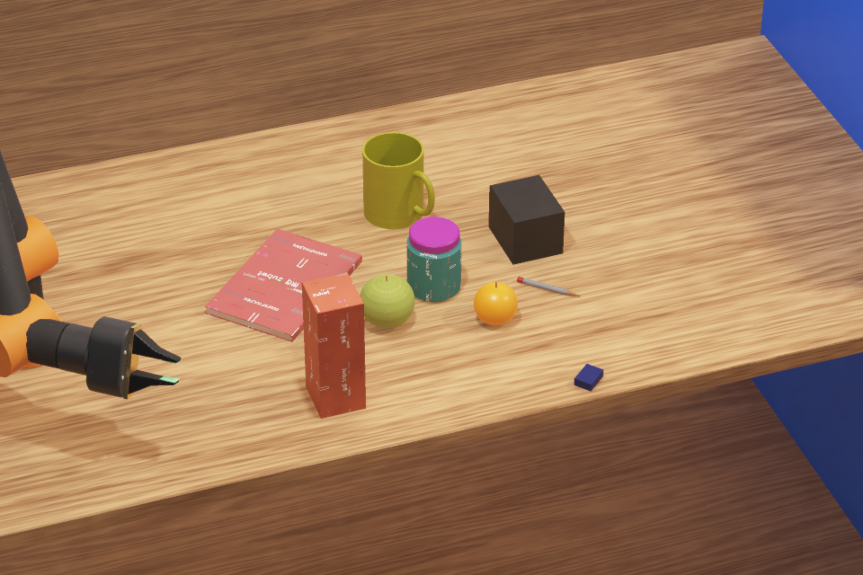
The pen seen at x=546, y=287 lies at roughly 11 feet from the camera.
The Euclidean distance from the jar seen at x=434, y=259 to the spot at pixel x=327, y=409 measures 1 foot.
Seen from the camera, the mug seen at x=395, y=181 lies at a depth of 11 feet.
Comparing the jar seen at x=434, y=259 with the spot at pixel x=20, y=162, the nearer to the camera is the jar seen at x=434, y=259.
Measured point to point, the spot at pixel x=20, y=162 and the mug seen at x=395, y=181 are 5 feet apart.
